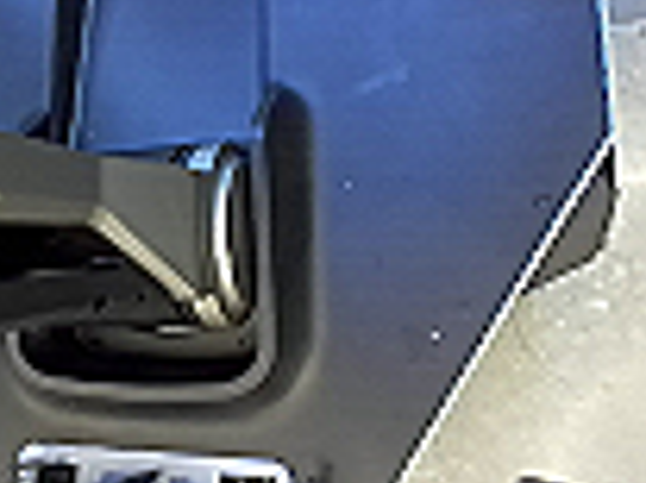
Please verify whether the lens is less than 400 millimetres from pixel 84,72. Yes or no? no
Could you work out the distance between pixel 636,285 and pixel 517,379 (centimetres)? 16.0
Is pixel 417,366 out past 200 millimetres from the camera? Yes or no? yes
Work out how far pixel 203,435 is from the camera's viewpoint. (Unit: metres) 0.403
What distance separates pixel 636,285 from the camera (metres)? 0.641
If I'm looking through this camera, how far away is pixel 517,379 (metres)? 0.655
